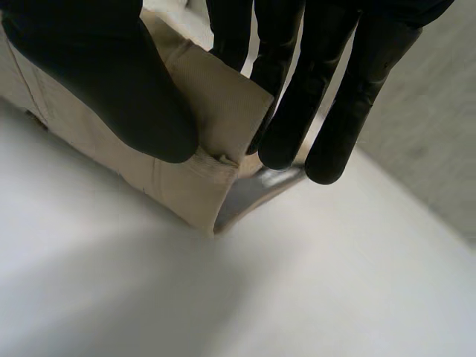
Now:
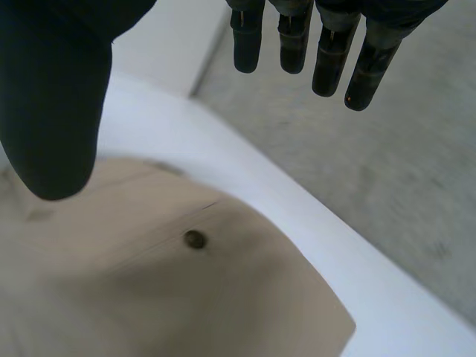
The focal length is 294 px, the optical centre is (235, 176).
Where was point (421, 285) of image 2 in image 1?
[397, 182]
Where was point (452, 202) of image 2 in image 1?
[434, 107]
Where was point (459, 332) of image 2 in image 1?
[422, 215]
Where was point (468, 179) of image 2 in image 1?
[452, 85]
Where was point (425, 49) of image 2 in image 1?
out of view
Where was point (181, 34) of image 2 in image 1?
out of view
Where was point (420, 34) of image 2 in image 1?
out of view
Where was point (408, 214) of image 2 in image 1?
[394, 120]
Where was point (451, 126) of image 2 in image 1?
[445, 33]
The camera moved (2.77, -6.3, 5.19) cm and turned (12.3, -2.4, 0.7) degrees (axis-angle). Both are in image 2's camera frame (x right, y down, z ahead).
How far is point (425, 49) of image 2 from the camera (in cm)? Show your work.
In image 1: out of view, so can't triangulate
Depth by eye: about 54.1 cm
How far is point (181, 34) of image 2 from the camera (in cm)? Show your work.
In image 1: out of view, so can't triangulate
Depth by eye: about 81.5 cm
